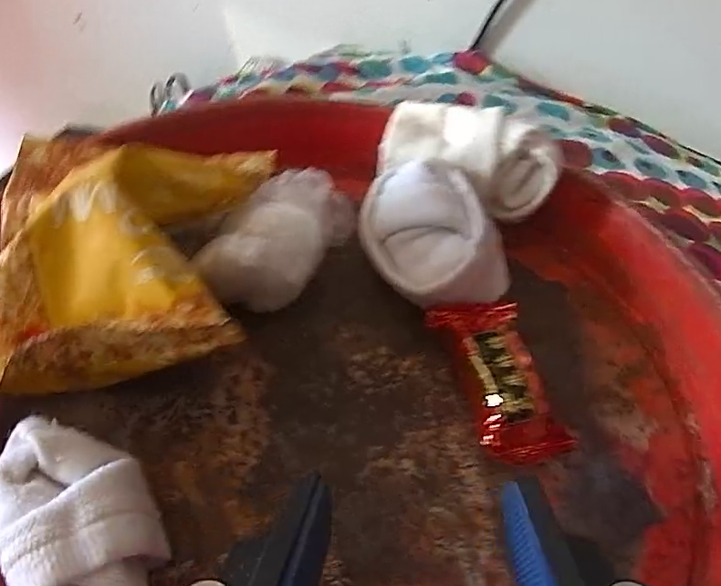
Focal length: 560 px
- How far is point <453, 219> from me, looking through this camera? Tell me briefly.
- I'd say 20.0 centimeters.
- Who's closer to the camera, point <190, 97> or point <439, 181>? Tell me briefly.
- Point <439, 181>, by the look of it.
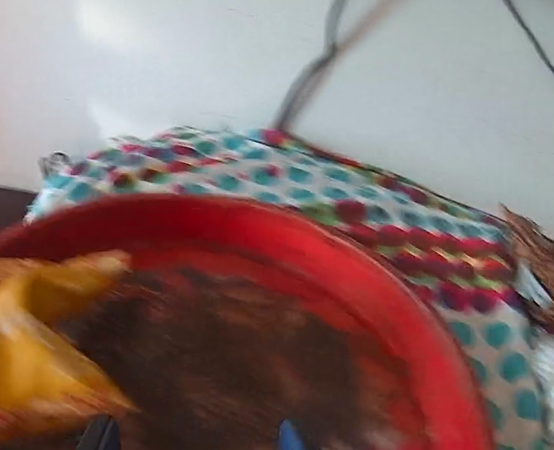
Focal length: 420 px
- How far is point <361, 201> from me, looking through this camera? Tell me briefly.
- I'd say 38.4 centimeters.
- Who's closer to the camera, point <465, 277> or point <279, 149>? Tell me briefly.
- Point <465, 277>, by the look of it.
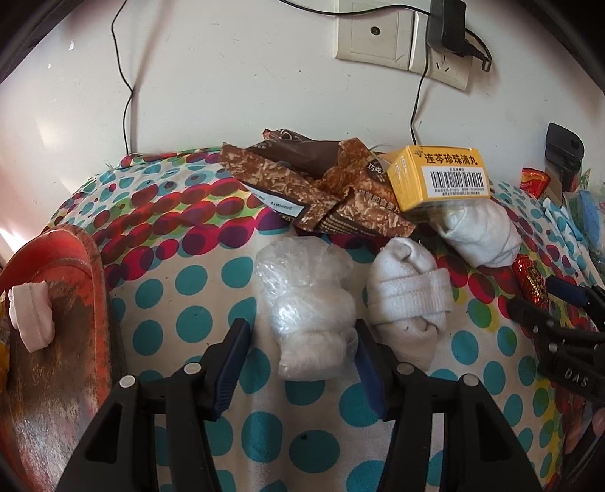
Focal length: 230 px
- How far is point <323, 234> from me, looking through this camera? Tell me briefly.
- I'd say 16.9 centimeters.
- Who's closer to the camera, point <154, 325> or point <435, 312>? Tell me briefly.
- Point <435, 312>, by the look of it.
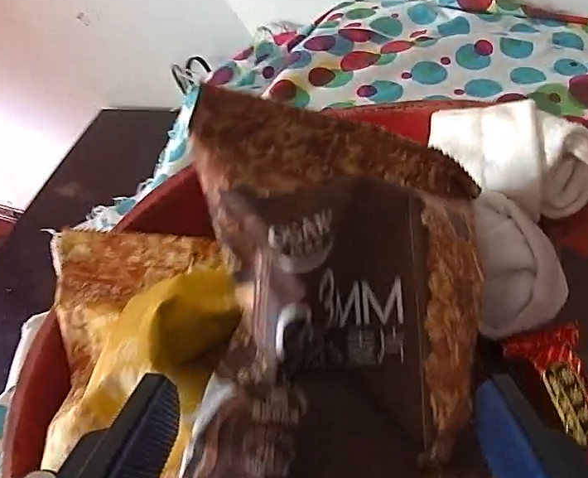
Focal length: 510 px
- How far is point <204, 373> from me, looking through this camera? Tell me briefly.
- I'd say 15.3 centimeters.
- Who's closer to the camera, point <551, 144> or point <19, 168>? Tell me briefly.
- Point <551, 144>, by the look of it.
